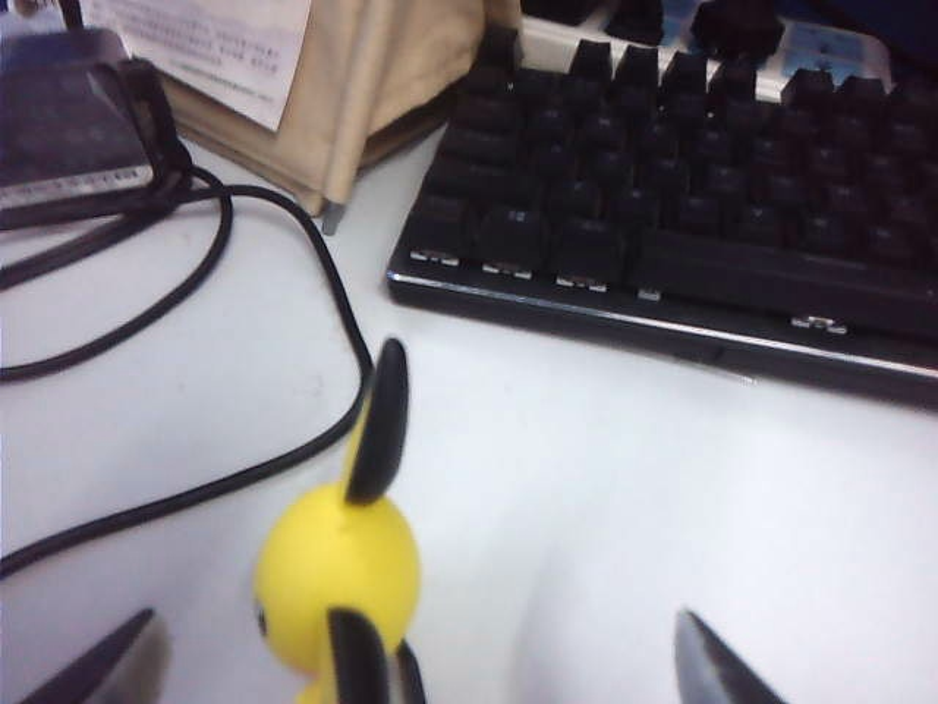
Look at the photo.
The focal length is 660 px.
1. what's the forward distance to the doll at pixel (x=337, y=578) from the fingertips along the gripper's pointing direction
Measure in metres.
0.012 metres
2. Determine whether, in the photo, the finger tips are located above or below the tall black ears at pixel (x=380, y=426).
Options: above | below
below
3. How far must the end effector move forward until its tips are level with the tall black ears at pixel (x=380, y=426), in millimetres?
26 millimetres
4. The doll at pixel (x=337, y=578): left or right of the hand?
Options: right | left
left
